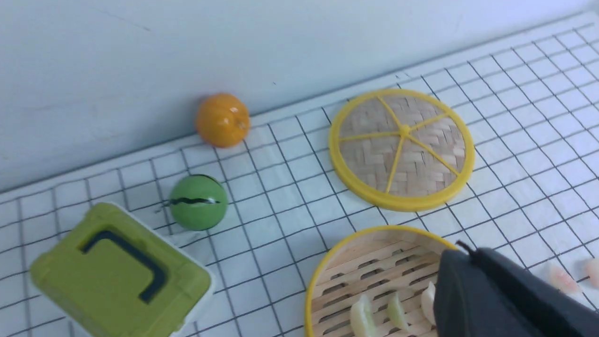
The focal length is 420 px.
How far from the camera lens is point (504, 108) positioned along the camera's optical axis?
747mm

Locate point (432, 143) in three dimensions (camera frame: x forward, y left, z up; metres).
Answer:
(0.662, -0.207, 0.038)

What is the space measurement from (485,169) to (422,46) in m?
0.258

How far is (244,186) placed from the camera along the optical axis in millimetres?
649

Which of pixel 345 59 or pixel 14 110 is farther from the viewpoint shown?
pixel 345 59

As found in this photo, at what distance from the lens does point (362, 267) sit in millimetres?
555

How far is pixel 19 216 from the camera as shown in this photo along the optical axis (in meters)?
0.616

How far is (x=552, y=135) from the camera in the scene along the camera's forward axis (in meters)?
0.715

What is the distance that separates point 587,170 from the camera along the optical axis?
67.6 cm

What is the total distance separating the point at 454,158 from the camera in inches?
25.36

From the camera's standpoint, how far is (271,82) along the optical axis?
0.706 m

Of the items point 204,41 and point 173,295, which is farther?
point 204,41

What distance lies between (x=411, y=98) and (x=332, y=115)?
13.4cm

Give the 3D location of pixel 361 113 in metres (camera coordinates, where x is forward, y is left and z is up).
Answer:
(0.698, -0.101, 0.089)

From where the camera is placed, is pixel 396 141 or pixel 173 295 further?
pixel 396 141

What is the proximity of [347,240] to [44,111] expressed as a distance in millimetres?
443

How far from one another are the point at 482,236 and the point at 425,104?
234 mm

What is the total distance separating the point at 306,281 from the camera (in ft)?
1.851

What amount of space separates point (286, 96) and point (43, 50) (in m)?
0.363

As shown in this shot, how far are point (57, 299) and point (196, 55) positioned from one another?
0.354 m

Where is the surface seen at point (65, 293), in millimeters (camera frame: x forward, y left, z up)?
(467, 255, -136)
